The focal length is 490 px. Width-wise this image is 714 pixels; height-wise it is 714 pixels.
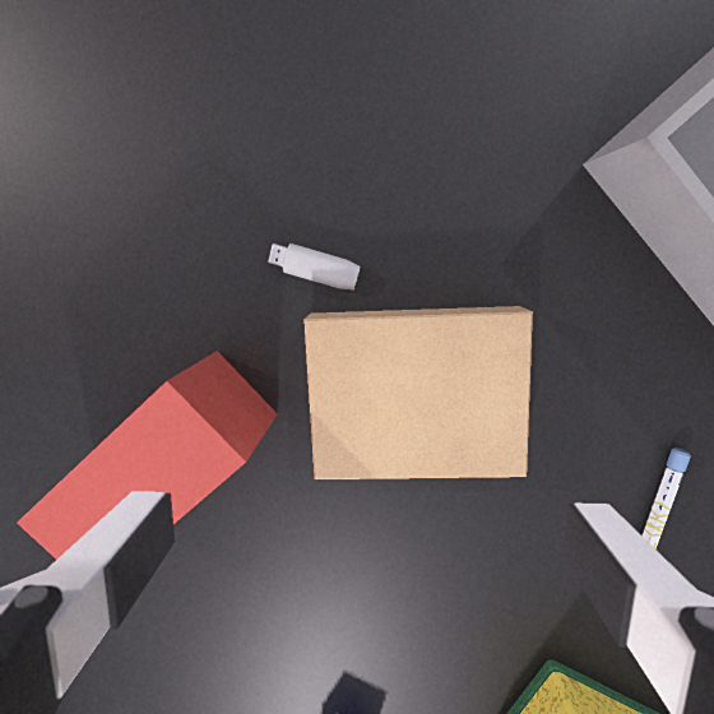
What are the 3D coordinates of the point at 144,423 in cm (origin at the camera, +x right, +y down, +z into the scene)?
(-7.5, 2.4, 17.1)

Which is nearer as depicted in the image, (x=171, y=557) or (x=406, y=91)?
(x=406, y=91)

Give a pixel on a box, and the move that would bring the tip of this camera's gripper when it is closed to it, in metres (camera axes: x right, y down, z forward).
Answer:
(420, 393), offset (0.023, -0.026, 0.076)

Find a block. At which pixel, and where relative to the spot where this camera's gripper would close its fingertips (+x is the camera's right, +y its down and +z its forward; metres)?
(160, 453), offset (-0.073, -0.006, 0.054)

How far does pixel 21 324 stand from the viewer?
0.22m

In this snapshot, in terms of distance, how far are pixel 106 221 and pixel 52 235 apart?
0.03m

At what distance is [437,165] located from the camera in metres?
0.20

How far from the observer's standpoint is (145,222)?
0.680 ft

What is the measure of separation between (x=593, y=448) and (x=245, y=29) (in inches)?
8.94

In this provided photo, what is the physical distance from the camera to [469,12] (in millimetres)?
184

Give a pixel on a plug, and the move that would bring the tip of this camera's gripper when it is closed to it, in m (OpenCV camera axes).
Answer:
[315,265], offset (-0.019, -0.078, 0.080)

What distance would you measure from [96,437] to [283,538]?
0.10m

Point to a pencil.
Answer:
[666, 495]

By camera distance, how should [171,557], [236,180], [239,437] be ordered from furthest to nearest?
[171,557] > [236,180] > [239,437]

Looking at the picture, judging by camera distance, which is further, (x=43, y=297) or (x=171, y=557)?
(x=171, y=557)

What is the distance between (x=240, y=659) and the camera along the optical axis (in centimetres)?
25.3

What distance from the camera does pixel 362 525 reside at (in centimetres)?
23.2

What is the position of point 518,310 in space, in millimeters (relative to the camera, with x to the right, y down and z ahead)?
(64, -18, 192)

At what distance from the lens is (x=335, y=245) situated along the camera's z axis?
205mm

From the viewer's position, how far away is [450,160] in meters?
0.20

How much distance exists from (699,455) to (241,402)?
202mm
